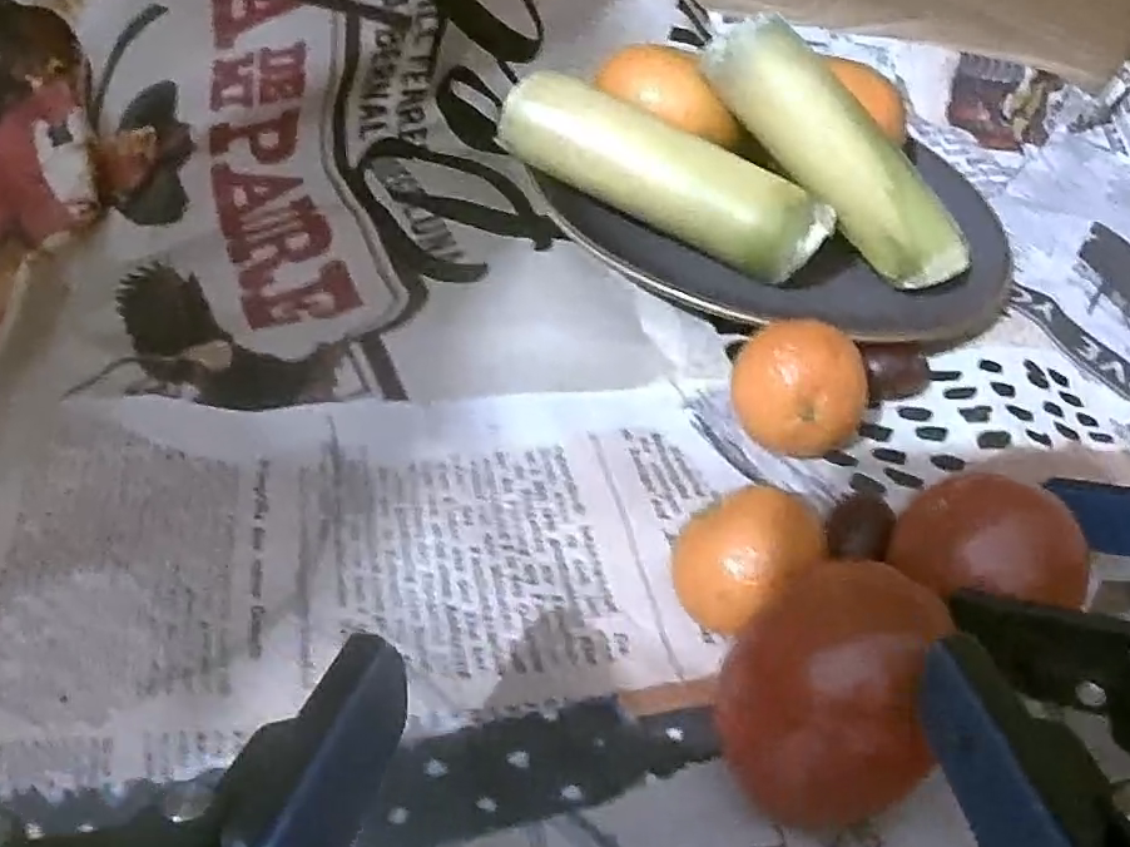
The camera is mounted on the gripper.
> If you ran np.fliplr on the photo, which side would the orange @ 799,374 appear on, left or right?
left
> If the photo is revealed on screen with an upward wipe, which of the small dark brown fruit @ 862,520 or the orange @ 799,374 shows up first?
the small dark brown fruit
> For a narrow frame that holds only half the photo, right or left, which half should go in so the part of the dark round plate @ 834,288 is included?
right
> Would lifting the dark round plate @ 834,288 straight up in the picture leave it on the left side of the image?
no
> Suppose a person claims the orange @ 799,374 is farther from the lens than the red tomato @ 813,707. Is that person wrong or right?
right
